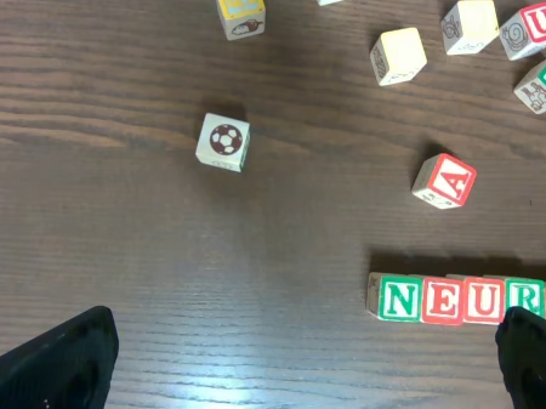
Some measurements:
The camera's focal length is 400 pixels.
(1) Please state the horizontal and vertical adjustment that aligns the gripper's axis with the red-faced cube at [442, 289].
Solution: Right 9.4 centimeters; down 10.5 centimeters.
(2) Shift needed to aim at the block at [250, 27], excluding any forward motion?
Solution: Left 4.0 centimeters; up 5.3 centimeters.
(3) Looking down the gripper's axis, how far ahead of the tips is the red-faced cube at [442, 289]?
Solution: 14.0 centimeters.
